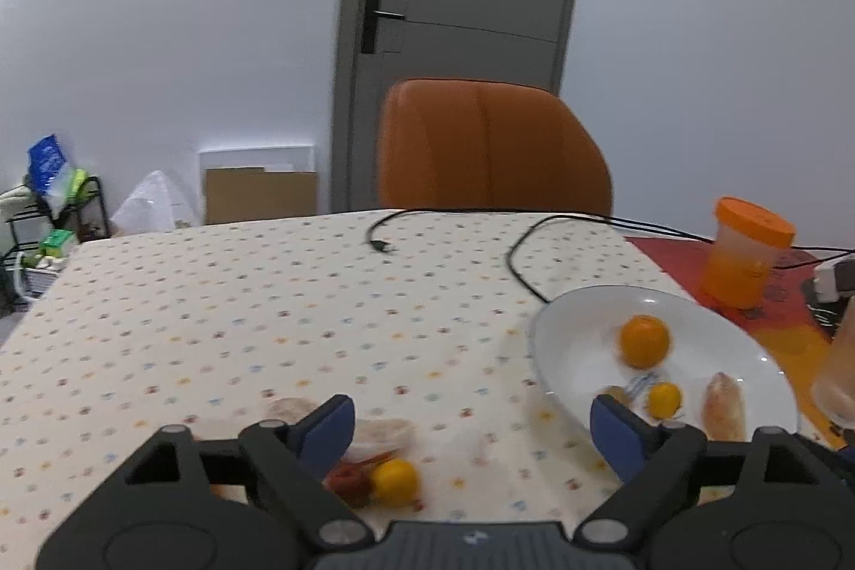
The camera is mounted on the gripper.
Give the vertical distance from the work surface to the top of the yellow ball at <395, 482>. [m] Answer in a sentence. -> Measured up from the work surface, the highest point of the yellow ball at <395, 482> is at 0.02 meters.
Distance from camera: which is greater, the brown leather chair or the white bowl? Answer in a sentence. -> As for the brown leather chair and the white bowl, the farther away is the brown leather chair.
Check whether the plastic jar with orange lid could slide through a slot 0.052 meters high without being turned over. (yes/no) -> no
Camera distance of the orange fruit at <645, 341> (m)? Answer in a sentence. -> The z-distance from the camera to the orange fruit at <645, 341> is 0.32 meters.
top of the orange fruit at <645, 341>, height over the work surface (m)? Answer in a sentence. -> Measured up from the work surface, the highest point of the orange fruit at <645, 341> is at 0.04 meters.
